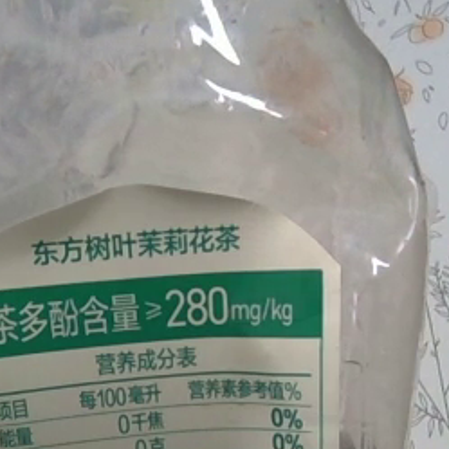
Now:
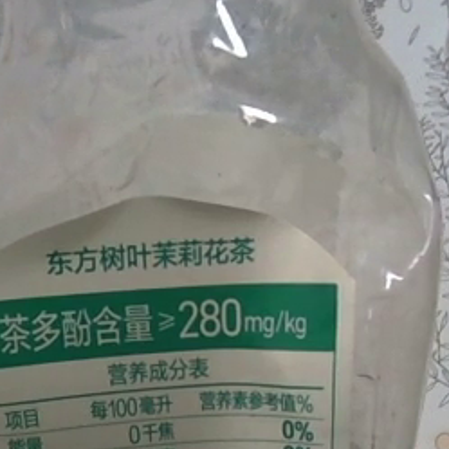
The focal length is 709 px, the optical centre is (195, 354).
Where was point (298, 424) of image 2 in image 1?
moved
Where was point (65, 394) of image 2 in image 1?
moved
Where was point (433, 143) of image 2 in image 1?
hidden
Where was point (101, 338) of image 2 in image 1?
moved
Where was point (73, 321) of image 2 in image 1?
moved
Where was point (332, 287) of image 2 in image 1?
moved
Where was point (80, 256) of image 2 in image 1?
moved
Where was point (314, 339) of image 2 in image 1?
moved
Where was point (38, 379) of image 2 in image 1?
moved
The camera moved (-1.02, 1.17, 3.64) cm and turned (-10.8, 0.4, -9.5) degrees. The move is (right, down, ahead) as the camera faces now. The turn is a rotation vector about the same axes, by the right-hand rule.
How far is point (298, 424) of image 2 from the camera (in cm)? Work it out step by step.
In image 1: it moved, so can't triangulate
Depth ≈ 7.9 cm
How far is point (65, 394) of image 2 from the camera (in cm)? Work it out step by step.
In image 1: it moved, so can't triangulate
Depth ≈ 7.8 cm
